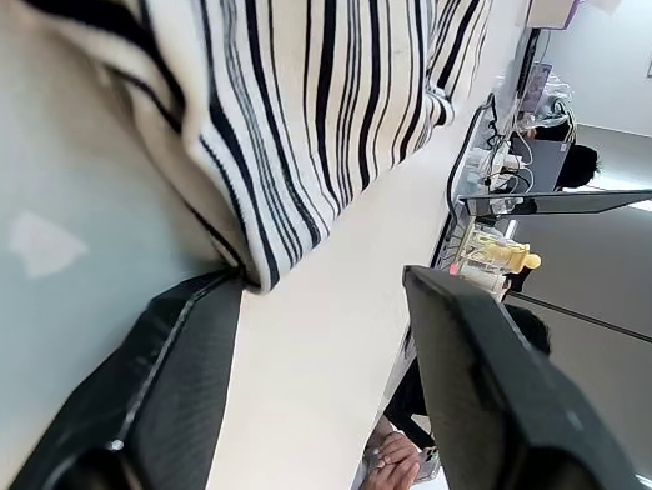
### Work out which of point (x=392, y=139) and point (x=199, y=135) is closer to the camera.
point (x=199, y=135)

### So how far away from us is point (x=465, y=5) in this picture? In centimetres, please.
18.5

### Quick check: how far is point (x=184, y=348) from point (x=296, y=133)? In centimetres, please.
5.6

### How far into the scene is point (x=186, y=313), counting from the camera? In centimetres, please.
7.0

### I'm checking: point (x=289, y=21) further than 4cm from the camera?
yes

